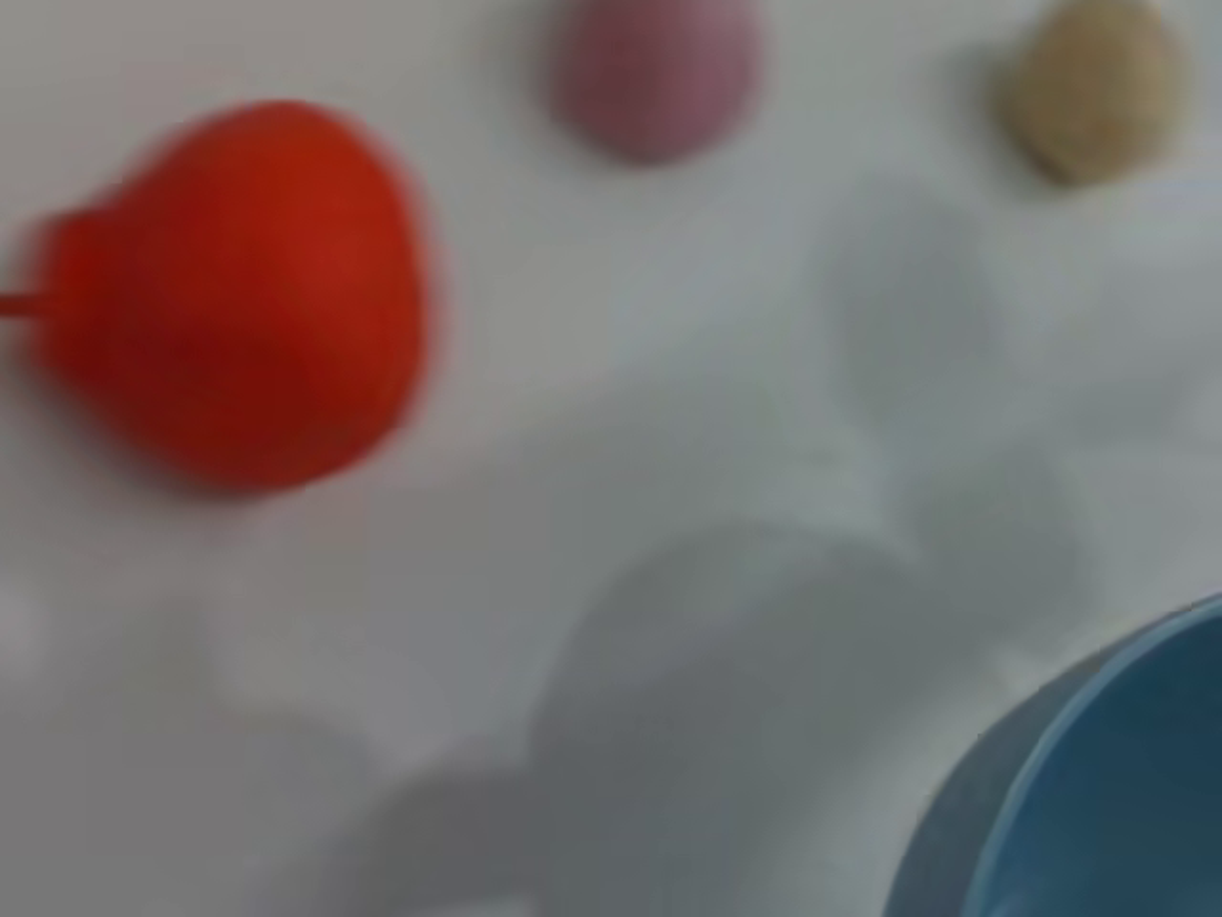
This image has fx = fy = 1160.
Under the convention that brightness falls off with distance from the lens in a depth image, which object shows up more dimly, the red pear-shaped toy fruit seen at (231, 306) or the beige round ball? the beige round ball
Along the camera's left-right direction, which way would the red pear-shaped toy fruit seen at (231, 306) have to move to get farther from the beige round ball: left or right? left
In the OpenGL convention, where the camera looks down the negative z axis, which object has the more negative z value, the beige round ball or the red pear-shaped toy fruit seen at (231, 306)? the beige round ball
Cropping steadily from the right border, which object starts losing pixels first: the beige round ball or the red pear-shaped toy fruit seen at (231, 306)? the beige round ball
If a loop walks image rows from top to bottom, which of the beige round ball or the red pear-shaped toy fruit seen at (231, 306) does it hit last? the red pear-shaped toy fruit
If a level laser beam moves downward across the image from its top, which of the red pear-shaped toy fruit seen at (231, 306) or the beige round ball does it cross first? the beige round ball
